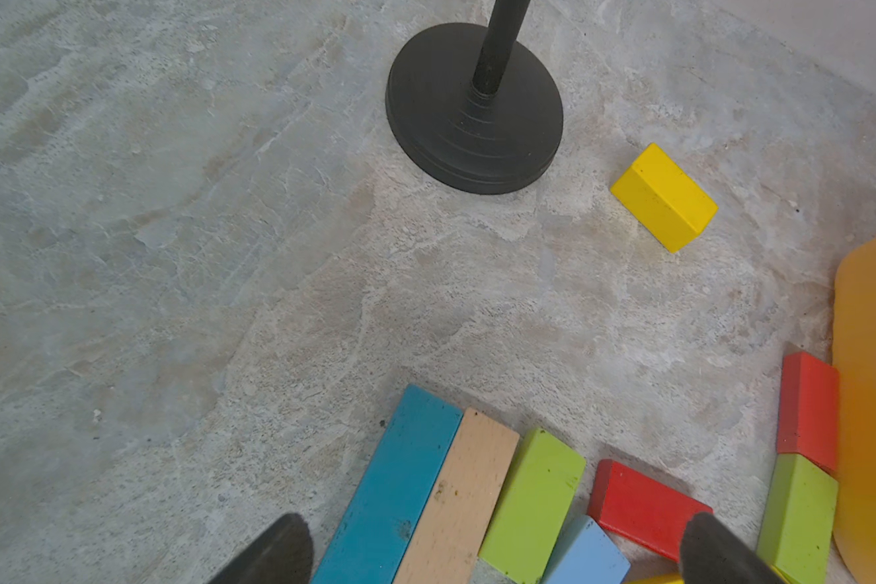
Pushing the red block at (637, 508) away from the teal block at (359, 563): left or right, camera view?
right
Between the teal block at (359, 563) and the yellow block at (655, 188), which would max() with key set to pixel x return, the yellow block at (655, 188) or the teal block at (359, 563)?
the yellow block
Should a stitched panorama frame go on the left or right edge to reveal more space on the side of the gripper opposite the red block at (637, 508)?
left
